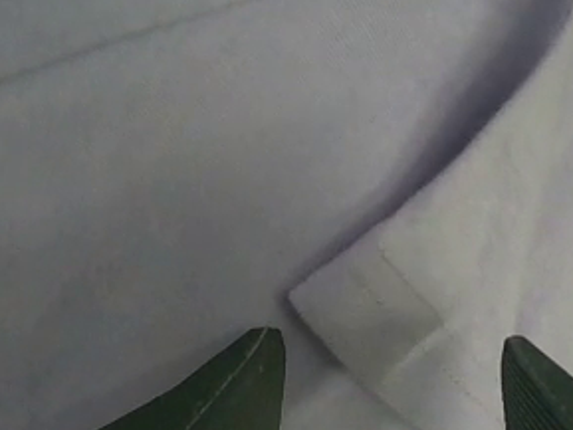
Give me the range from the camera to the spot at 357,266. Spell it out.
Sixteen centimetres
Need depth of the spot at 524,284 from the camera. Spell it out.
Seventeen centimetres
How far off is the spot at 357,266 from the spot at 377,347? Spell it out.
Two centimetres
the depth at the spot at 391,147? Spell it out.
Fifteen centimetres
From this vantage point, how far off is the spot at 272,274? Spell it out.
Fifteen centimetres
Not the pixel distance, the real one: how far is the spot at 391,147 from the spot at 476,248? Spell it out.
Three centimetres
